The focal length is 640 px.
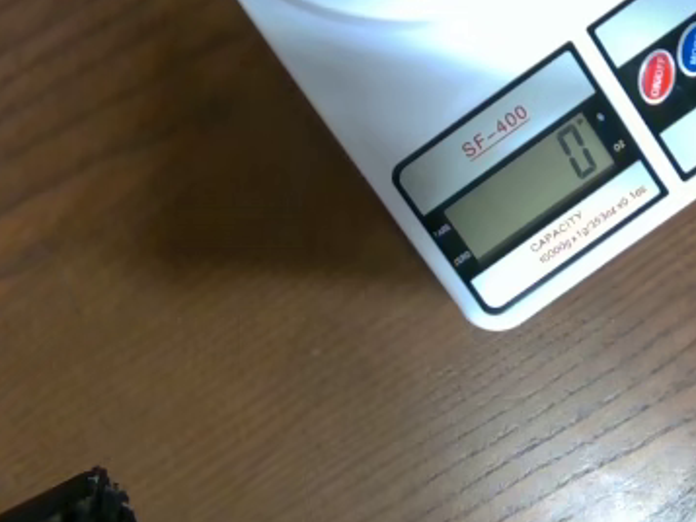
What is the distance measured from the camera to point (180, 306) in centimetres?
22.5

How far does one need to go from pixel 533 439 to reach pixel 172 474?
12.5 centimetres

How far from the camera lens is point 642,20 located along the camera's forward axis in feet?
0.600

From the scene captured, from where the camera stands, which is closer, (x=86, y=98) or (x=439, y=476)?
(x=439, y=476)

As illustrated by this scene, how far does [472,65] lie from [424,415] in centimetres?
11.4

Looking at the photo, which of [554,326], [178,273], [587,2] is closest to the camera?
[587,2]

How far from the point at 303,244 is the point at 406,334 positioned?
4.6 centimetres

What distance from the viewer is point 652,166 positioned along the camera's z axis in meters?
0.186

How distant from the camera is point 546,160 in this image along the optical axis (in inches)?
7.42

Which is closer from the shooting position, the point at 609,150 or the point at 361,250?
the point at 609,150

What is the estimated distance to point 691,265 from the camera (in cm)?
19.8

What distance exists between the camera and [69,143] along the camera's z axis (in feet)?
0.761

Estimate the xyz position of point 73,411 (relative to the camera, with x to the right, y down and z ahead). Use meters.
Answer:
(-0.094, 0.053, 0.230)

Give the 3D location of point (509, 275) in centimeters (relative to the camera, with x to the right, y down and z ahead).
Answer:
(5.0, 0.4, 19.2)

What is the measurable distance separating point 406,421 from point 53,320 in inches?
4.98

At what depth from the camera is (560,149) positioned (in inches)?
7.40

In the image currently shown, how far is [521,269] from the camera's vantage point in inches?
7.53

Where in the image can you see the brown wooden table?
(193, 392)
